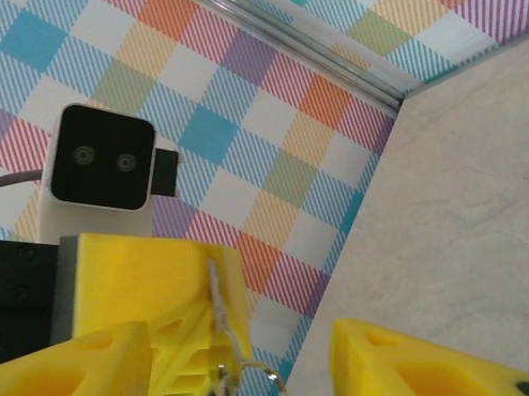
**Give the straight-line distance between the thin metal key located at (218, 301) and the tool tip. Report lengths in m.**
0.011 m from the fingertips.

